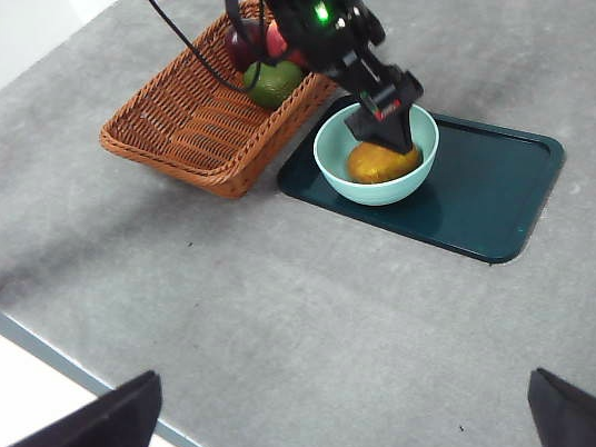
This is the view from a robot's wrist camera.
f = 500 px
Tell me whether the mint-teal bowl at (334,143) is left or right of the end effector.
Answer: left
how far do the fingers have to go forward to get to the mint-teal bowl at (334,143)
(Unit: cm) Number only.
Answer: 41.1
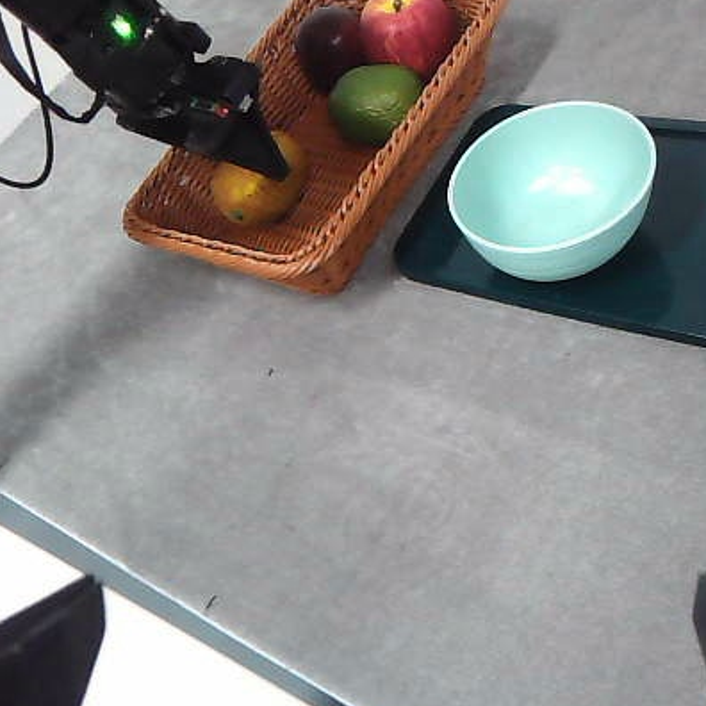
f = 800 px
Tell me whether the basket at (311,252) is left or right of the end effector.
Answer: left
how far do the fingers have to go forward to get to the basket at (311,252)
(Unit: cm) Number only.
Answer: 39.2
